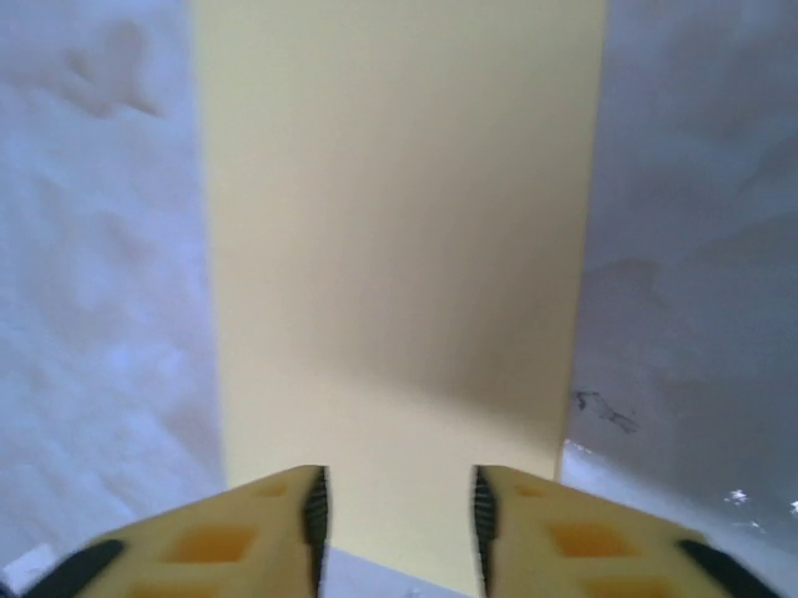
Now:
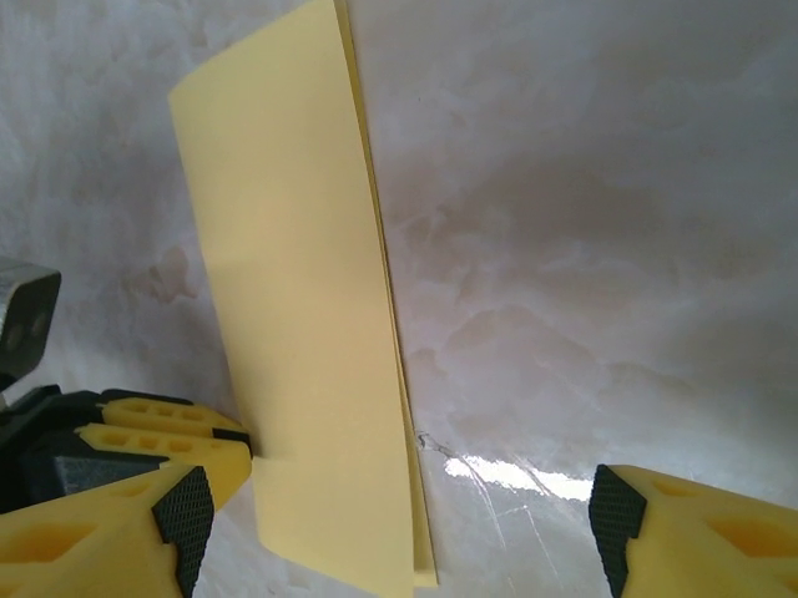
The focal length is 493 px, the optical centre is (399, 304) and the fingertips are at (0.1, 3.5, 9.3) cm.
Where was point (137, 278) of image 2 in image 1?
[39, 67]
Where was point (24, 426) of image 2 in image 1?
out of view
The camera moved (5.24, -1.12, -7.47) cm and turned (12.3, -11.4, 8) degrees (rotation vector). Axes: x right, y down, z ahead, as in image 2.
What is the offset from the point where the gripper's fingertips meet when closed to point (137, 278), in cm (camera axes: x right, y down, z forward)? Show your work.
In image 1: (39, 67)
Lens distortion: small
Corrected for the turn = (39, 67) rotated by (-12.3, 11.4, -8) degrees = (171, 241)
Disparity in y = 241 - 278 = -37 px
Pixels from centre = 241 - 304 = -63 px
Depth = (focal length * move down - pixels from centre * move ahead) / disparity = (493 * (-1.12) - (-63) * (-7.47)) / (-37) = (-552.16 - 470.61) / (-37) = -1022.77 / (-37) = 27.6 cm
Right of the camera = (x - centre x) * depth / focal length = (137 - 399) * 27.6 / 493 = -14.7 cm
Down from the camera = (y - centre y) * depth / focal length = (278 - 304) * 27.6 / 493 = -1.5 cm
From the fingertips = (right, down, depth) - fingertips = (-14.7, -1.5, 27.6) - (0.1, 3.5, 9.3) = (-14.8, -5.0, 18.3) cm
Between the fingers? no
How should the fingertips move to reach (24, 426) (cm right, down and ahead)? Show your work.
In image 1: out of view, so can't triangulate
Depth: about 18.1 cm
Right of the camera: about -14.0 cm
Down from the camera: about 4.6 cm
From the fingertips = (right, down, depth) - fingertips = (-14.0, 4.6, 18.1) - (0.1, 3.5, 9.3) = (-14.1, 1.1, 8.8) cm
Between the fingers? no
